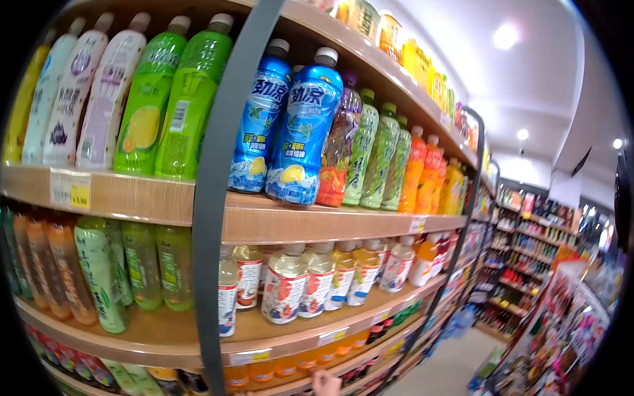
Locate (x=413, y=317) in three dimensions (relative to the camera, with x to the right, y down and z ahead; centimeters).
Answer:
(42.8, 52.3, 73.5)

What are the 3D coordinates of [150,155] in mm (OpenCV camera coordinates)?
(-182, -47, 171)

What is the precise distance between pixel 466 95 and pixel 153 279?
2.30 m

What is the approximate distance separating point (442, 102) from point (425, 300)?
2.824 feet

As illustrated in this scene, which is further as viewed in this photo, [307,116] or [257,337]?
[257,337]

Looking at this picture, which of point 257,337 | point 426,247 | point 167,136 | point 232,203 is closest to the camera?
point 167,136

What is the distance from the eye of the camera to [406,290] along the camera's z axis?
57.1 cm

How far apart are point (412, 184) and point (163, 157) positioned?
47.5 cm

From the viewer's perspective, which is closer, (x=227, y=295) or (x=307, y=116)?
(x=307, y=116)

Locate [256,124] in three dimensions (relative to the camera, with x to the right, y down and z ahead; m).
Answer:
(-0.070, -0.085, 0.222)

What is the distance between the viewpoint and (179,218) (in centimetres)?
16.6

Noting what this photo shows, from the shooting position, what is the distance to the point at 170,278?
256 millimetres

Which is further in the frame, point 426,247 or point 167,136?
point 426,247

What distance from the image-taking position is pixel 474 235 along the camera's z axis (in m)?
1.04

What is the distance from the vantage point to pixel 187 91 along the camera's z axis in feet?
0.52

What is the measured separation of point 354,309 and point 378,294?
0.14 meters

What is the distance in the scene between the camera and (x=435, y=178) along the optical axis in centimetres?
47.6

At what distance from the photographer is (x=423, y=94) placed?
32.8 centimetres

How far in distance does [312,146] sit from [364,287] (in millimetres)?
358

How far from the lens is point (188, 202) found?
169 mm

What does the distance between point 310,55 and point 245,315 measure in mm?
461

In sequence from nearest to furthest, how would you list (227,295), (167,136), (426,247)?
1. (167,136)
2. (227,295)
3. (426,247)

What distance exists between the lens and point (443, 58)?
1.06 metres
